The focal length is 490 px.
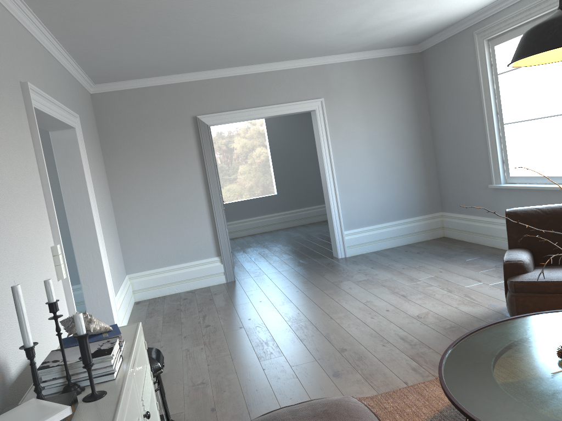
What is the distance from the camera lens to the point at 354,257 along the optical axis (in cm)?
663

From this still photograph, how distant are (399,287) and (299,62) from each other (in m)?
3.27

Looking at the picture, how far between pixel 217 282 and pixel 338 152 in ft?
7.86

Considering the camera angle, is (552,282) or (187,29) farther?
(187,29)

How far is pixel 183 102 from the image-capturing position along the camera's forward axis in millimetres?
6208

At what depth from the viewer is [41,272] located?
2742mm

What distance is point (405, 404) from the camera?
2.70 meters

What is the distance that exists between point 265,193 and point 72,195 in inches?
338

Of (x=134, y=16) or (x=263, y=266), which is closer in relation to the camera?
(x=134, y=16)

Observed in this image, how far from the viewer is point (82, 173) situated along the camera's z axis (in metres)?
4.54

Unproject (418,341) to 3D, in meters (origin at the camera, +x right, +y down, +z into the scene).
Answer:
(1.00, 0.98, 3.54)

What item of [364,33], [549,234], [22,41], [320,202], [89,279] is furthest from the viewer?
[320,202]

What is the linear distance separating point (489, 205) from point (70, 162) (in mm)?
4747

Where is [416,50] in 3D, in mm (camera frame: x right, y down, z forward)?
(1900, -2201, 6807)

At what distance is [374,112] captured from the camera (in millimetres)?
6758

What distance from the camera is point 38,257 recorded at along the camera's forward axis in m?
2.73

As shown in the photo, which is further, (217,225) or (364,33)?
(217,225)

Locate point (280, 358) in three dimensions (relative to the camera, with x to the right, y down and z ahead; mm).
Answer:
(-6, 1135, 3656)

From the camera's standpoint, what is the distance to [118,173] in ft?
20.0

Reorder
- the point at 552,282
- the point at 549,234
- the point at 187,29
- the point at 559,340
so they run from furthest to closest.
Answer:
the point at 187,29
the point at 549,234
the point at 552,282
the point at 559,340

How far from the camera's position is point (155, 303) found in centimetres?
594

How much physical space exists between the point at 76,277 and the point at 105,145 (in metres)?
1.68

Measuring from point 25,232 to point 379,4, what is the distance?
3.60 metres
